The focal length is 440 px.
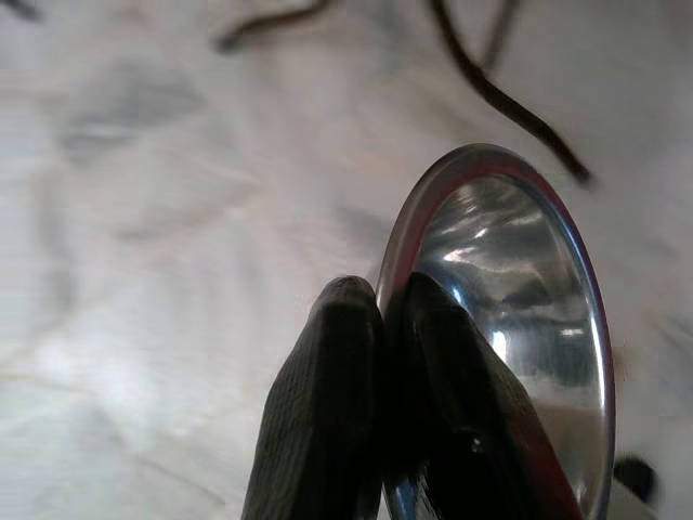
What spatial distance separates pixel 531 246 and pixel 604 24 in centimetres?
83.8

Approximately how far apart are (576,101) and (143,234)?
0.791m

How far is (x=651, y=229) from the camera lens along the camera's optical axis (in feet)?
2.448

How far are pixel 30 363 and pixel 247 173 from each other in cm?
49.0

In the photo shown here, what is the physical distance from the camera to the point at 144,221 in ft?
2.517

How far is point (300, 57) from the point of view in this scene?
0.799m

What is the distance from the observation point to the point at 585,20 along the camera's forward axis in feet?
2.563

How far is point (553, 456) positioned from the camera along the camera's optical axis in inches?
2.37

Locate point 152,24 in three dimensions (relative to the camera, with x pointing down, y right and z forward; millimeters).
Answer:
(-445, -376, 824)

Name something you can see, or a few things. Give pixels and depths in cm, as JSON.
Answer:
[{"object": "pale marble floor", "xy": [162, 272], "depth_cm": 75.0}, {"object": "steel bowl", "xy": [510, 315], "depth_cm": 16.8}]

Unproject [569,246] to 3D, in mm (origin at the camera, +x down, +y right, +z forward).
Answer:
(-5, 78, 159)

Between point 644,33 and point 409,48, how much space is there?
41.3 centimetres

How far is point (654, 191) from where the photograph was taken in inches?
29.66

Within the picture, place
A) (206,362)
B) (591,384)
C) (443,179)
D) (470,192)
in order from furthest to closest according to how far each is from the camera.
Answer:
(206,362), (591,384), (470,192), (443,179)

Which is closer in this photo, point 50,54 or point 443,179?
point 443,179

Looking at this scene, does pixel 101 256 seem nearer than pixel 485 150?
No

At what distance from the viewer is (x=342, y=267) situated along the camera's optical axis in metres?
0.732

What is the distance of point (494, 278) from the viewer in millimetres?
162
